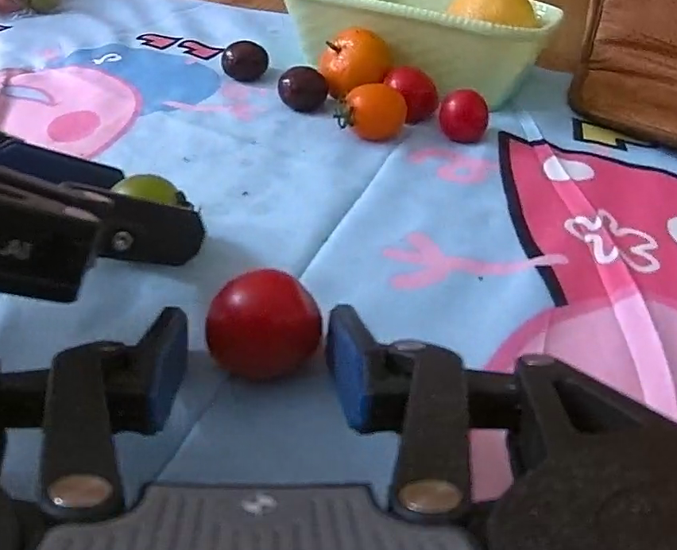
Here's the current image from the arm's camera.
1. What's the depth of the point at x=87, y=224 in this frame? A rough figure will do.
The point at x=87, y=224 sits about 12 centimeters away.
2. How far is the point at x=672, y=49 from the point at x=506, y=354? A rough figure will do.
Roughly 36 centimeters.
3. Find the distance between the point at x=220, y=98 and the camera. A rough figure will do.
I'd say 31 centimeters.
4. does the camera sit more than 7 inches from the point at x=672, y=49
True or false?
true
